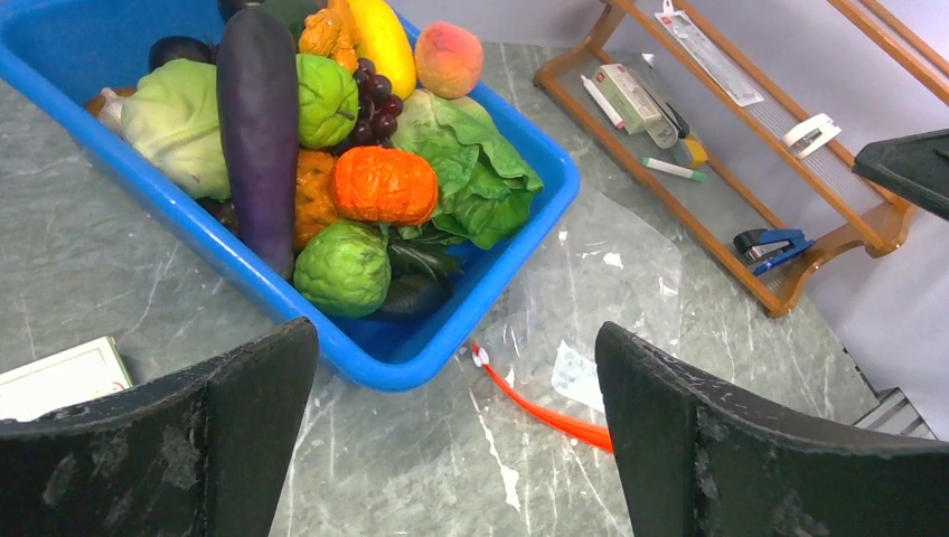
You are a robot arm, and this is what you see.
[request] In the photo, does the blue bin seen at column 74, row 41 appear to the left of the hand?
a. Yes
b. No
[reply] a
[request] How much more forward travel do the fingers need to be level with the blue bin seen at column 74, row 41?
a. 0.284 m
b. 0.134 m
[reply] a
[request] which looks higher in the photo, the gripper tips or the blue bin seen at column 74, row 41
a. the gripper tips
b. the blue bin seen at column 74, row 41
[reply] b
